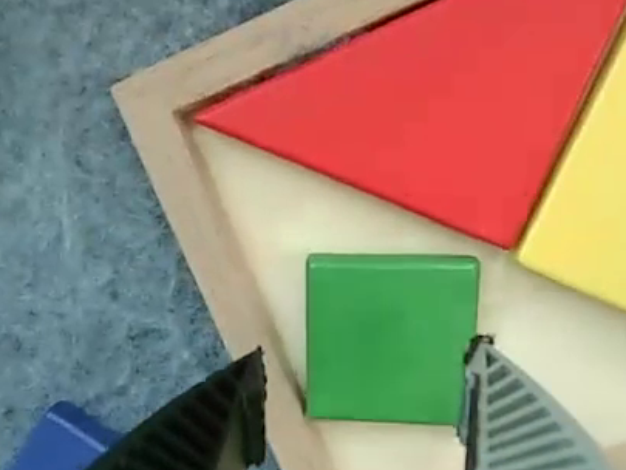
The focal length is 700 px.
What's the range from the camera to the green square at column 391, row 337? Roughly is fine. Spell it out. Fourteen centimetres.
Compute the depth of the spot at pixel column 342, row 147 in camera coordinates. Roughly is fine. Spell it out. Fourteen centimetres.
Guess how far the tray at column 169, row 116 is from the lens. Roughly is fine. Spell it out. Fourteen centimetres.
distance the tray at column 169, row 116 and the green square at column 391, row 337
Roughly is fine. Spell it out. Six centimetres.
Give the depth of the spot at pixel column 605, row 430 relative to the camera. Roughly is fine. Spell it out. Fifteen centimetres.
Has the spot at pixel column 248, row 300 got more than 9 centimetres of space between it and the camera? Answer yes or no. Yes.
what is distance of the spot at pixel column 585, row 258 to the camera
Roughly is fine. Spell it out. Fourteen centimetres.
